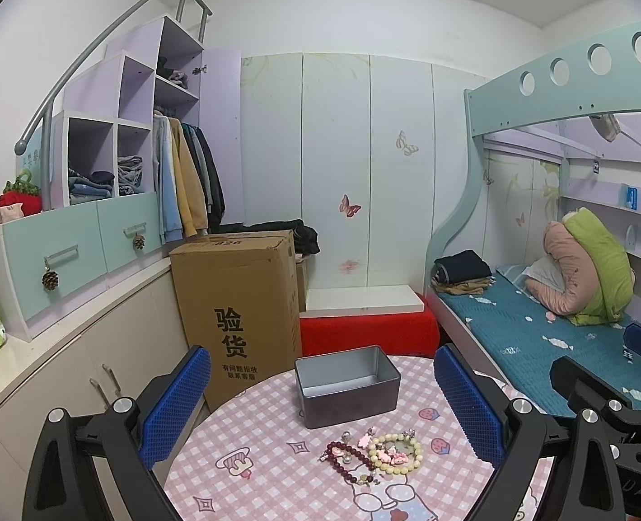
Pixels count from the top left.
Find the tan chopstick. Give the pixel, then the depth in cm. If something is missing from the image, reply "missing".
missing
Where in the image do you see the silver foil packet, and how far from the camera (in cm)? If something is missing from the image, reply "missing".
missing
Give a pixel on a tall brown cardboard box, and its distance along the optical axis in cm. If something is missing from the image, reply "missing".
<238, 310>, 100.4 cm
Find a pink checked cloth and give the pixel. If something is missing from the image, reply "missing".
<251, 500>
